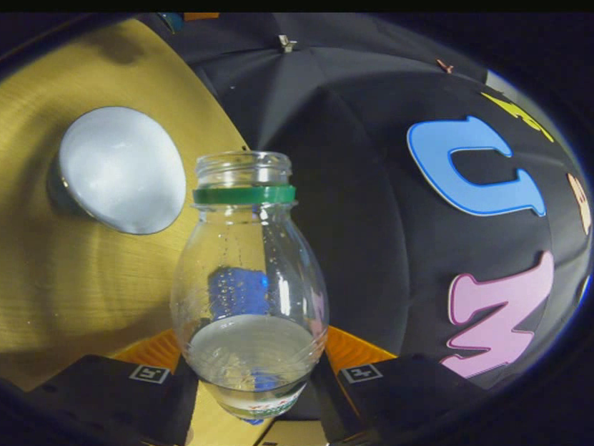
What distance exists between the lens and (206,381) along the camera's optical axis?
2.87 inches

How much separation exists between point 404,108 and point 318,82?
0.560 ft

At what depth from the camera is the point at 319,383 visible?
7.8 cm

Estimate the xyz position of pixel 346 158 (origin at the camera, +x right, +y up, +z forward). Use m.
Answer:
(0.088, 0.124, 0.371)

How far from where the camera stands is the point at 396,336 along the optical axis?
1.207 feet

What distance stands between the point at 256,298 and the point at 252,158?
5.5 centimetres

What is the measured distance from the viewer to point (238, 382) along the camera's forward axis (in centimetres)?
7.1

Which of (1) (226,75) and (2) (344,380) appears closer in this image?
(2) (344,380)

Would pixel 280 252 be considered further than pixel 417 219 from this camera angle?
No

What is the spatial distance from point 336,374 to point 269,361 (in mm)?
29

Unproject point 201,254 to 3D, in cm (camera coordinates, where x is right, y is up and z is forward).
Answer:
(-3.4, -1.3, 7.5)

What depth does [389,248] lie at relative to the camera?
0.37 metres

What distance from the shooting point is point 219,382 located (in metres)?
0.07

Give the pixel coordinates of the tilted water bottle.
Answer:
(249, 282)

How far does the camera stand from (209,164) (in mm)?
74

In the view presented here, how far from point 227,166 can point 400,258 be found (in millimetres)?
375

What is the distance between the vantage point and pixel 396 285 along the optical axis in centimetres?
38.1
